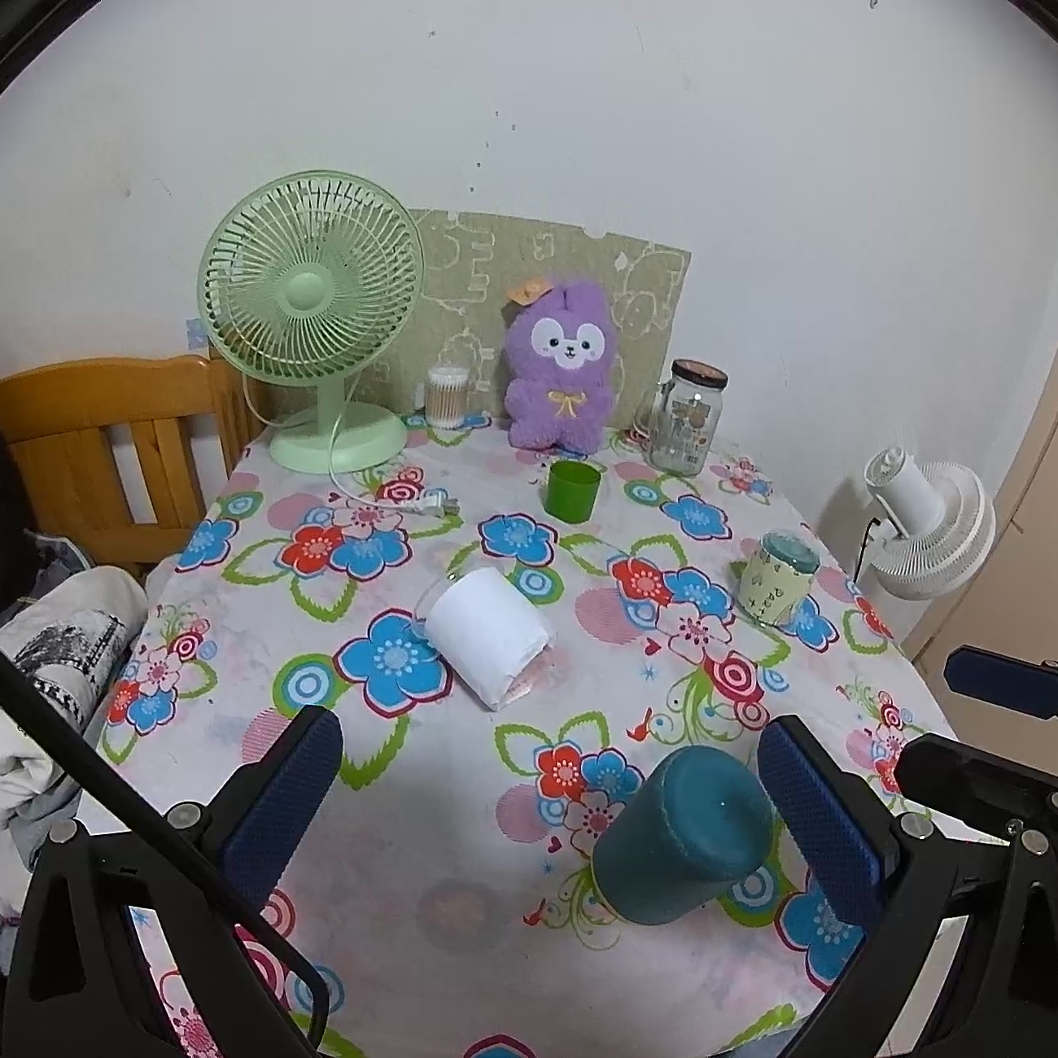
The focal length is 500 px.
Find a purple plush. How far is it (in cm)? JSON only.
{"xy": [562, 343], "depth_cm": 56.5}
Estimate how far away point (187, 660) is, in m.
0.30
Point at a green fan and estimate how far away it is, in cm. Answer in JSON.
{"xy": [313, 269], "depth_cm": 34.1}
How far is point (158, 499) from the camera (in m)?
0.62
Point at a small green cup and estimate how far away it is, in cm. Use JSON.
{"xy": [571, 483], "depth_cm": 48.0}
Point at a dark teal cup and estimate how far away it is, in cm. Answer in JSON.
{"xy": [693, 832], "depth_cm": 16.7}
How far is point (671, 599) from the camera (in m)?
0.44
